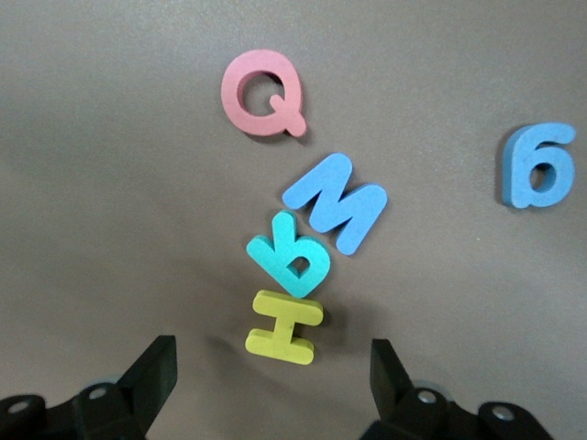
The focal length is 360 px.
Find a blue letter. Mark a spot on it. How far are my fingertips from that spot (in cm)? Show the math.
Where the fingertips would meet: at (274, 358), depth ≈ 16.4 cm
Blue letter: at (361, 206), depth ≈ 14.6 cm
Ahead = object depth - fingertip depth = 14.6 - 16.4 = -1.8 cm
Right of the fingertips ≈ 3.7 cm
Down from the fingertips ≈ -6.9 cm
Distance = √(ahead² + right² + down²) = √((-1.8)² + 3.7² + (-6.9)²) = 8.0 cm
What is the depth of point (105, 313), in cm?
17.4
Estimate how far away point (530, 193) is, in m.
0.140
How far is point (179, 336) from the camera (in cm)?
17.3
